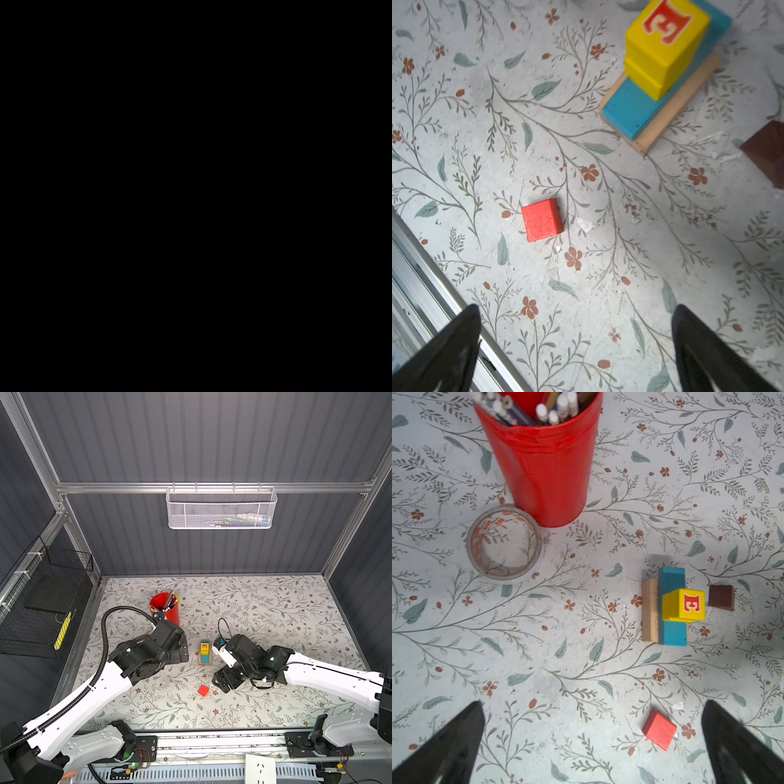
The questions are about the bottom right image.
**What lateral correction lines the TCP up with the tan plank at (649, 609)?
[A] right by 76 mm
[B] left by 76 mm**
[A] right by 76 mm

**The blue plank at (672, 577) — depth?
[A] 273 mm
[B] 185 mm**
[A] 273 mm

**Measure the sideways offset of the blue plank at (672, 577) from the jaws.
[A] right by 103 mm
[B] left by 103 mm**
[A] right by 103 mm

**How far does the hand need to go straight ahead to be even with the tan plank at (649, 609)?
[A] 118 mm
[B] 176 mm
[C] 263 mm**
[B] 176 mm

